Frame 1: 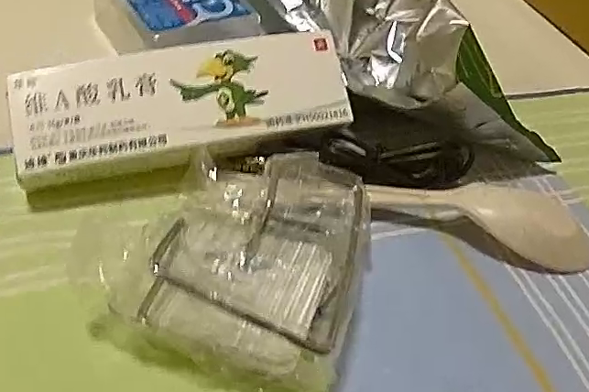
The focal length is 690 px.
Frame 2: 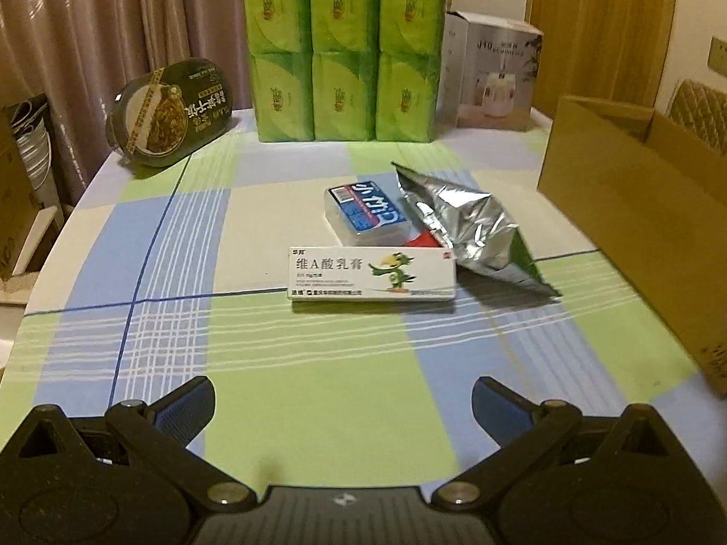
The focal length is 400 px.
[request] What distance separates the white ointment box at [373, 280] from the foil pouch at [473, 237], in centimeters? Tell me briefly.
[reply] Straight line: 9.4 centimetres.
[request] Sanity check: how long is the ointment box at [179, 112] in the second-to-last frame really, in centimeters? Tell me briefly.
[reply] About 12.1 centimetres, I think.
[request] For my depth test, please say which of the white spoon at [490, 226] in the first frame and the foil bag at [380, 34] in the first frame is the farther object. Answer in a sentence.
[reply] The foil bag is more distant.
